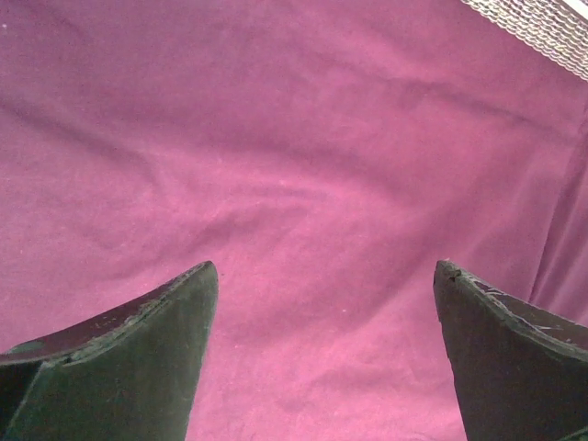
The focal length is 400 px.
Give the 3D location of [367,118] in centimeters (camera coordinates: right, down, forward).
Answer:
(5.0, -6.9, 26.4)

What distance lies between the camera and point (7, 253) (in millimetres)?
214

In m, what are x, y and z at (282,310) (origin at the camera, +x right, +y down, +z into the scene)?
(-0.007, 0.061, 0.269)

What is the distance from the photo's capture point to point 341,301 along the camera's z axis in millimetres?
281

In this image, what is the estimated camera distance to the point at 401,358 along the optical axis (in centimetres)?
30.9

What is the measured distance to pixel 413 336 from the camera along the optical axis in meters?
0.309

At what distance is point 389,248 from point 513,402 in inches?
8.16

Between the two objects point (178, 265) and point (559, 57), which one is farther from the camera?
point (559, 57)

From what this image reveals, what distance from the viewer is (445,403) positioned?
333 millimetres

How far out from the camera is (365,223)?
0.276 meters

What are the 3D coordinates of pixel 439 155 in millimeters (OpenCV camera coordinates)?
(109, -48, 286)

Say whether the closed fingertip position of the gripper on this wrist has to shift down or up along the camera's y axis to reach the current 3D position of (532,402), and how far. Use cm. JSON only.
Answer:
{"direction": "down", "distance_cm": 1.8}

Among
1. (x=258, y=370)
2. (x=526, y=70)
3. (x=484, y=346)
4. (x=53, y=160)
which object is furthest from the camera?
(x=526, y=70)

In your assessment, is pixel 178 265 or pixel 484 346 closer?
pixel 484 346

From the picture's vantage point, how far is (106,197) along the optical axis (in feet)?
0.733

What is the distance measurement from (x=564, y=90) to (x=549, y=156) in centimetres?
5.7

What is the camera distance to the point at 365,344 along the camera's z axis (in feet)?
0.967

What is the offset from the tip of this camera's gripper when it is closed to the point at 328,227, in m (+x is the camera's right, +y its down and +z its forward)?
(0.012, -0.014, 0.119)

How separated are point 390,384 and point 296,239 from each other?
14.9 centimetres

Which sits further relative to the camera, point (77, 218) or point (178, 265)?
point (178, 265)

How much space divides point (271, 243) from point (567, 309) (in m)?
0.313

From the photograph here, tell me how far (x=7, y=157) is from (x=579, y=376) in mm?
245

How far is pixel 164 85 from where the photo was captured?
0.730 ft

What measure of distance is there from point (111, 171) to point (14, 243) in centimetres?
6.0

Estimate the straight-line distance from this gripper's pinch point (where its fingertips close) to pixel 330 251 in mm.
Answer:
124

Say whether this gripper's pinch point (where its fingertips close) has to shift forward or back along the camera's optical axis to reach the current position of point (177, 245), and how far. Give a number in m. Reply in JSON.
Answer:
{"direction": "forward", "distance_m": 0.091}

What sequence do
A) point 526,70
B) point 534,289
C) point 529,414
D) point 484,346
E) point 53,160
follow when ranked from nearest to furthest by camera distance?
1. point 529,414
2. point 484,346
3. point 53,160
4. point 526,70
5. point 534,289
